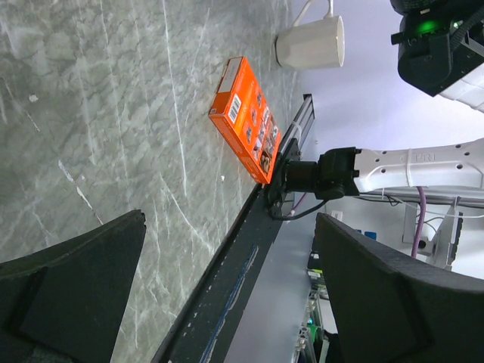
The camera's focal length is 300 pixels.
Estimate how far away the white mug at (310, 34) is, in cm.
53.1
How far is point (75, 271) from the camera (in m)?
0.087
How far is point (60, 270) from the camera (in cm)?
8.0
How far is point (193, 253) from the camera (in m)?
0.347
